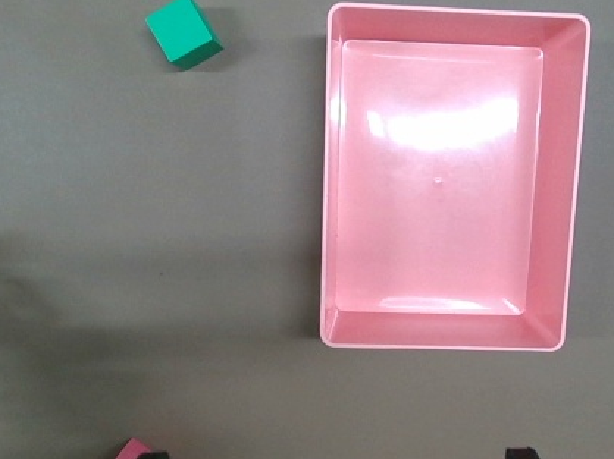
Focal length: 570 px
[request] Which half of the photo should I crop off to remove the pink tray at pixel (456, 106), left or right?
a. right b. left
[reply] a
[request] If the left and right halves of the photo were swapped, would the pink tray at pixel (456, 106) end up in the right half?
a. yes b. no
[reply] b
